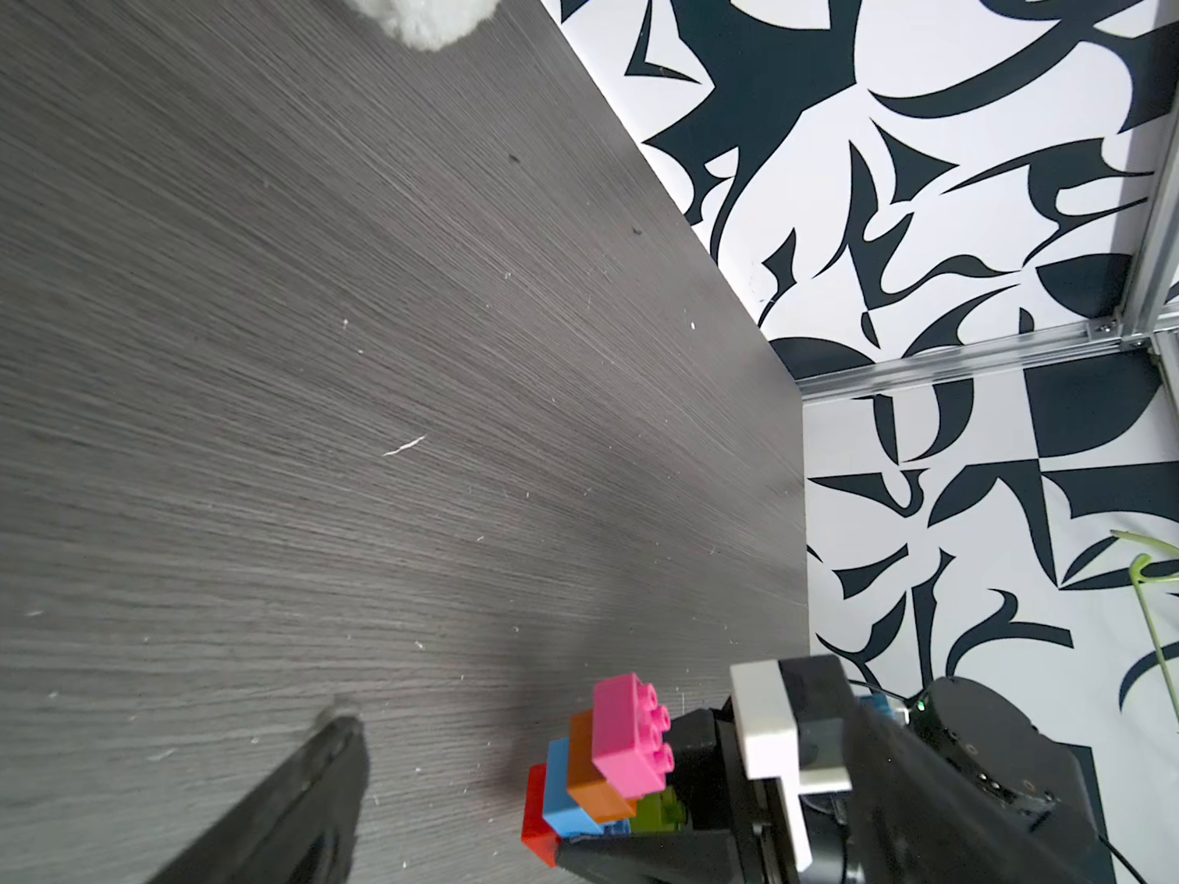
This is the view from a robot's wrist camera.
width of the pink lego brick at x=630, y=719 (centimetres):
2.9
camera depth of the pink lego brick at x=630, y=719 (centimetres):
21.2
